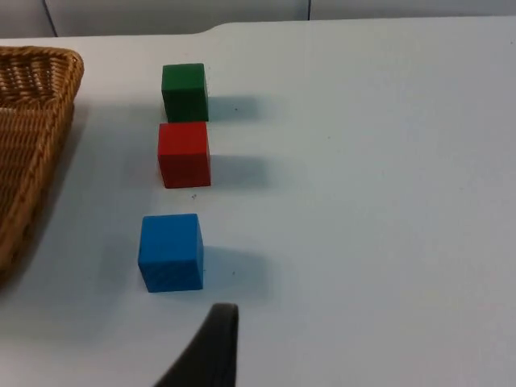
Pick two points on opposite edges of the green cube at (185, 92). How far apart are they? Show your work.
True size ≈ 5.2 cm
Edge pixels: (162, 94), (207, 92)
Size in the image = √((207 − 162)² + (94 − 92)²) = 45 px
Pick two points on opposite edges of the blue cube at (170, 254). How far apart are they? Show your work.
True size ≈ 6.9 cm
Edge pixels: (168, 215), (172, 291)
Size in the image = √((172 − 168)² + (291 − 215)²) = 76 px
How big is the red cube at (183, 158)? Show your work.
True size ≈ 7.0 cm
Edge pixels: (182, 122), (185, 187)
Size in the image = √((185 − 182)² + (187 − 122)²) = 65 px
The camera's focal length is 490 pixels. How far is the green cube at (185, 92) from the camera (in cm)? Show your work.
Depth = focal length × true size ÷ size in the image = 490 × 5.2 ÷ 45 = 56.6 cm
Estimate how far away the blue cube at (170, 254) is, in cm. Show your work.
Depth = focal length × true size ÷ size in the image = 490 × 6.9 ÷ 76 = 44.5 cm
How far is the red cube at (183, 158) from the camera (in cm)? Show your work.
Depth = focal length × true size ÷ size in the image = 490 × 7.0 ÷ 65 = 52.8 cm
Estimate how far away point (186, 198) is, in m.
0.53
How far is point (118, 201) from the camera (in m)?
0.53
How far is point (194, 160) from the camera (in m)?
0.50
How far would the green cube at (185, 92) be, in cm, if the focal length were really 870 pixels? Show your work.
Depth = focal length × true size ÷ size in the image = 870 × 5.2 ÷ 45 = 100.5 cm
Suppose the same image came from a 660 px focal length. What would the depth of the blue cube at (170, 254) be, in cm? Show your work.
Depth = focal length × true size ÷ size in the image = 660 × 6.9 ÷ 76 = 59.9 cm
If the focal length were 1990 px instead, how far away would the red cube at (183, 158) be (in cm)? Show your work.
Depth = focal length × true size ÷ size in the image = 1990 × 7.0 ÷ 65 = 214.3 cm
